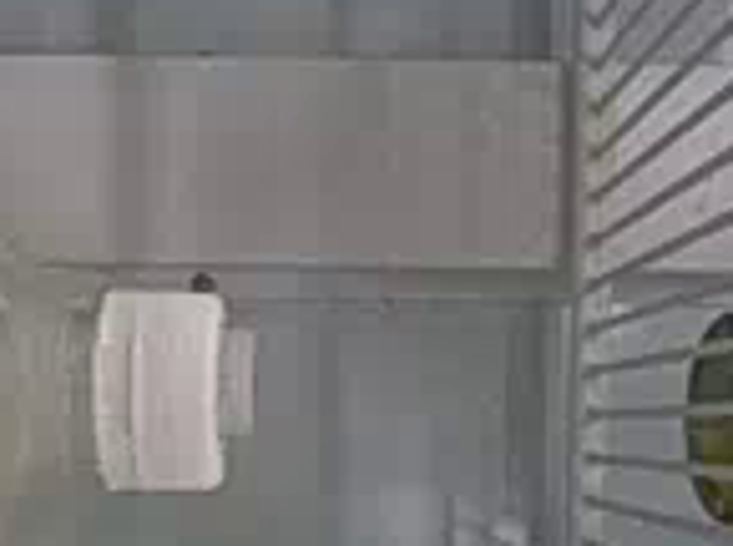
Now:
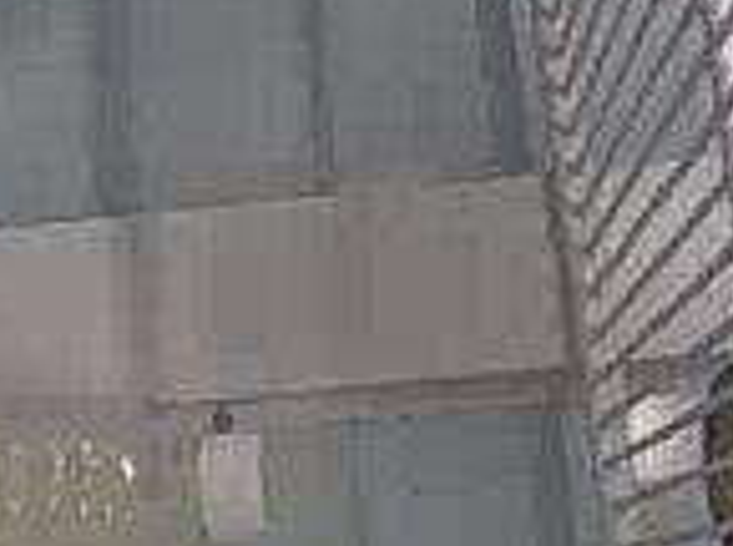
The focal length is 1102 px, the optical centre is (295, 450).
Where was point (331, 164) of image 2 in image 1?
[346, 15]
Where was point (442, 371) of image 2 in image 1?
[433, 259]
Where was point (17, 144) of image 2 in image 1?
out of view
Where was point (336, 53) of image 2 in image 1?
out of view
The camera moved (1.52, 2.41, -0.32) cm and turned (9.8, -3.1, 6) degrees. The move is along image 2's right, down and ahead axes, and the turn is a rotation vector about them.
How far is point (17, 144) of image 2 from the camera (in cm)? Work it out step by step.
Match in image 1: out of view, so can't triangulate
Depth by eye: about 49.4 cm
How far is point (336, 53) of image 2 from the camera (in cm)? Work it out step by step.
Match in image 1: out of view, so can't triangulate
Depth by eye: about 49.0 cm
